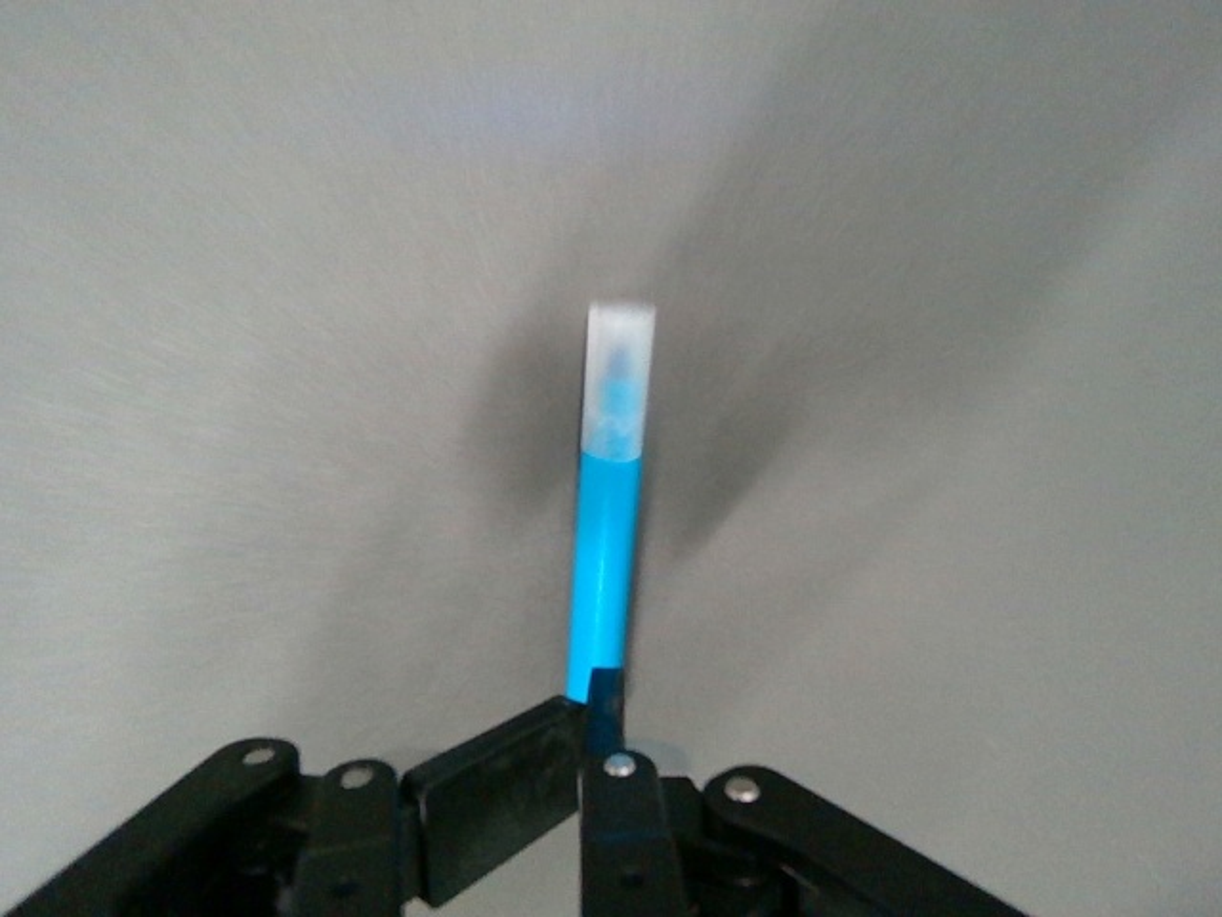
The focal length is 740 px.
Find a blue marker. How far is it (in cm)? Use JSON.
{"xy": [617, 333], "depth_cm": 16.1}
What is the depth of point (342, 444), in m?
0.179
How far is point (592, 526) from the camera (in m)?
0.175
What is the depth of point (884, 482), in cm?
20.9
